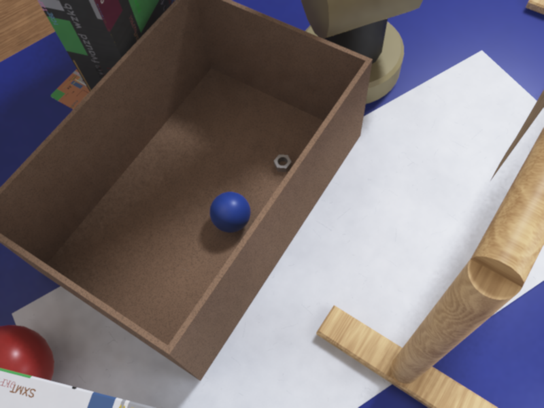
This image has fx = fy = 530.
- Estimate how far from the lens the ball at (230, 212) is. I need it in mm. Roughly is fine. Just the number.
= 500
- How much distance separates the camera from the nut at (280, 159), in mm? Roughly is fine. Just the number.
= 561
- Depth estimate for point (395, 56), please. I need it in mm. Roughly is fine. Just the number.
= 581
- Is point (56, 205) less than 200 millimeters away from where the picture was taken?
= no
